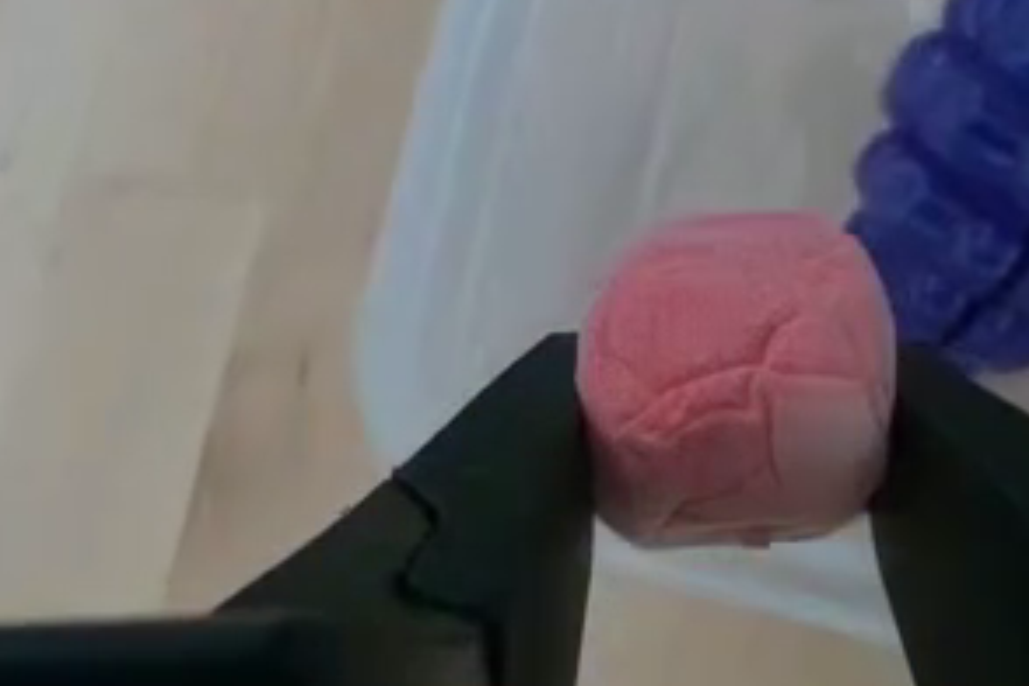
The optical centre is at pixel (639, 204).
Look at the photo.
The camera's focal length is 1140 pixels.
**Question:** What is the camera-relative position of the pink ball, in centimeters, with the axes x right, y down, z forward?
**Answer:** (0.8, 1.1, 8.8)

